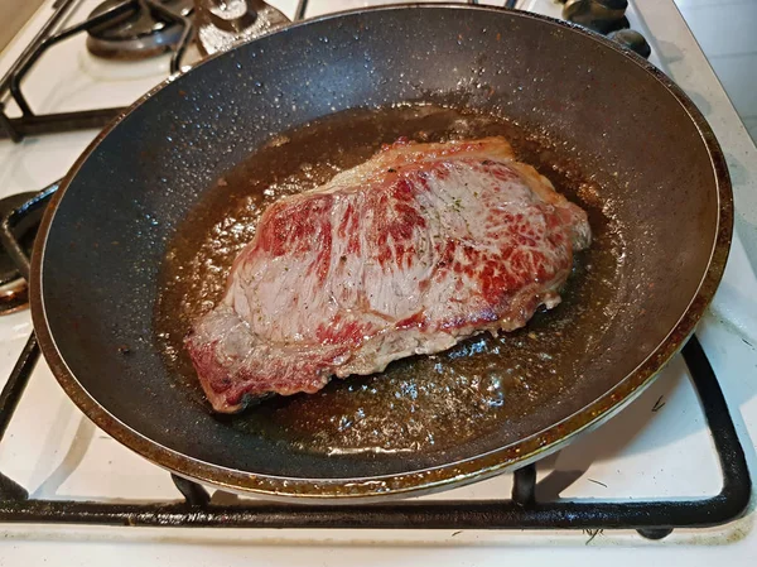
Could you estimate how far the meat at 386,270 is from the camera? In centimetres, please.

33.4 cm

